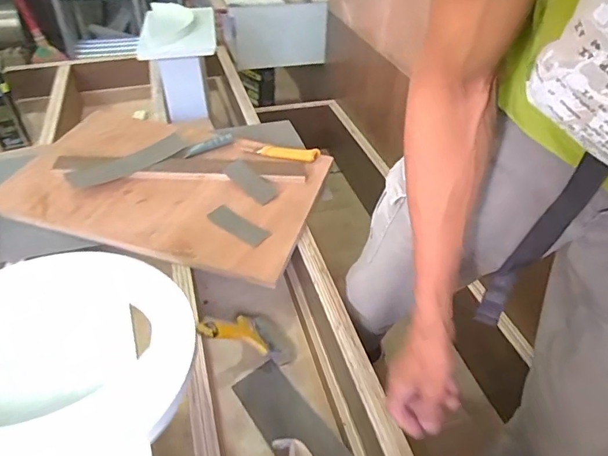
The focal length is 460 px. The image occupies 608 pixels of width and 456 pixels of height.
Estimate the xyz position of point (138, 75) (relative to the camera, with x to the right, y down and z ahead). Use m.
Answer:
(-0.618, -0.572, 1.725)

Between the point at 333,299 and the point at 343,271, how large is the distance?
2.259 feet

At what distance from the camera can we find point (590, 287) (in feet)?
1.587

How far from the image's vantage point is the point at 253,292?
101.6 cm

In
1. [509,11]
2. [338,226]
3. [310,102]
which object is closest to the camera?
[509,11]

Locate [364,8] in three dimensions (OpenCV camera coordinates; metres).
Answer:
(0.196, -0.718, 1.507)

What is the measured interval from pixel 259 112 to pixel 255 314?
1040 mm

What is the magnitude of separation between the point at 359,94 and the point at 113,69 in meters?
0.939

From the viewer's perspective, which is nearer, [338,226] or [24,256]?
[24,256]

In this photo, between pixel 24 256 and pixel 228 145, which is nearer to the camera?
pixel 24 256

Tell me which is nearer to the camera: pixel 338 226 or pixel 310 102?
pixel 338 226

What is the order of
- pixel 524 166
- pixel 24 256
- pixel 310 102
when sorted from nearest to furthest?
pixel 524 166 → pixel 24 256 → pixel 310 102

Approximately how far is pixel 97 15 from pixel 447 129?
2.656m

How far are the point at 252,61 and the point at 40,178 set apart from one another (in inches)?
42.66

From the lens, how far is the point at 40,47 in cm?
228.8

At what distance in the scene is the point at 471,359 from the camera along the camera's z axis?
1009 mm

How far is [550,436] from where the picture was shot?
1.786 ft

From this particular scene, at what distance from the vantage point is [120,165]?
3.347 ft

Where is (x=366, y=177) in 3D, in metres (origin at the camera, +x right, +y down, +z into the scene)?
(0.251, -0.205, 1.857)

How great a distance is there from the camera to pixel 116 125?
1.181 metres

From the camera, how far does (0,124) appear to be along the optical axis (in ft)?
4.696

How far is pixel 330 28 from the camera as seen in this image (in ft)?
6.113

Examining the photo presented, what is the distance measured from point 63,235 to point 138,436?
0.633 m
